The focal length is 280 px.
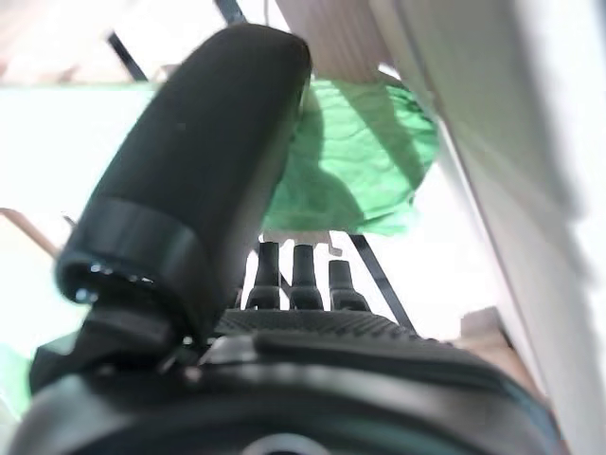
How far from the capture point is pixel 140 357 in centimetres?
5.0

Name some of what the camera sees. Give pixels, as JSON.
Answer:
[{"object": "green leaves", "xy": [365, 160]}]

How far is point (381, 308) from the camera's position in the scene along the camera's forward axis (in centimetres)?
24.3

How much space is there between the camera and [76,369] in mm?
51

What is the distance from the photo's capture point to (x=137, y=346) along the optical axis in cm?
5.0
